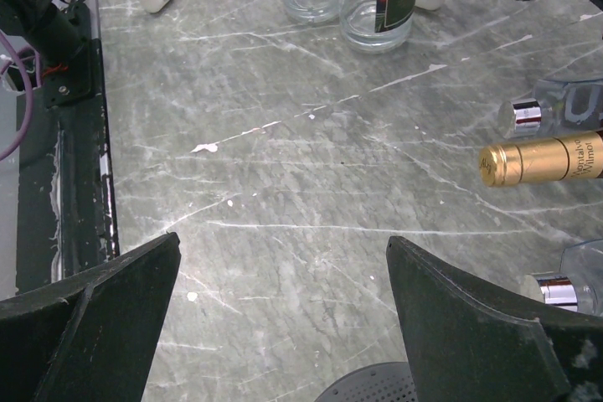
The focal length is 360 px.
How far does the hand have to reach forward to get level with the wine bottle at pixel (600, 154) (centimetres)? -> 7.7 cm along the approach axis.
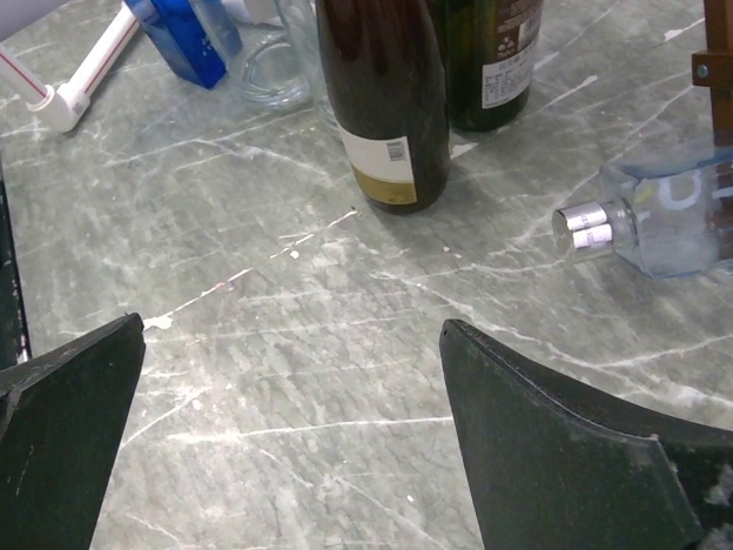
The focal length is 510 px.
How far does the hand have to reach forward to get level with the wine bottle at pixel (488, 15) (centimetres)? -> 24.2 cm along the approach axis.
